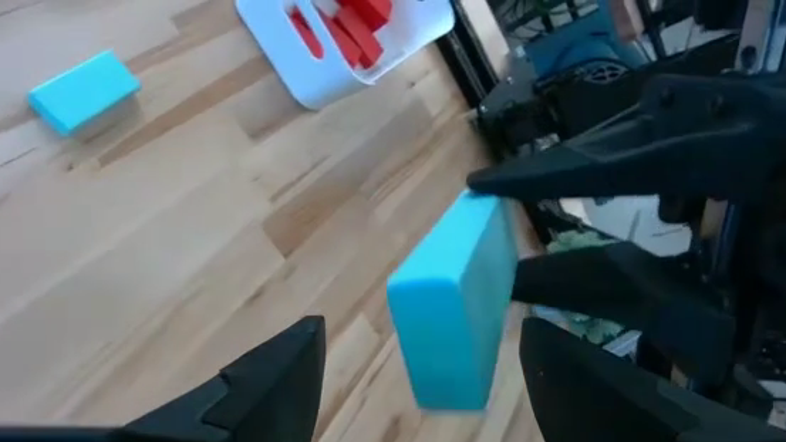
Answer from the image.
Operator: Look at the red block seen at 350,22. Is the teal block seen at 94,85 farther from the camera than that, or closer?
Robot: Closer.
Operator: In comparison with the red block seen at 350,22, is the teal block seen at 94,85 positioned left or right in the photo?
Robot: Left.
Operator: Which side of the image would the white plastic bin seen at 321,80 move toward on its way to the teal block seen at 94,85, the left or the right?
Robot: Left.
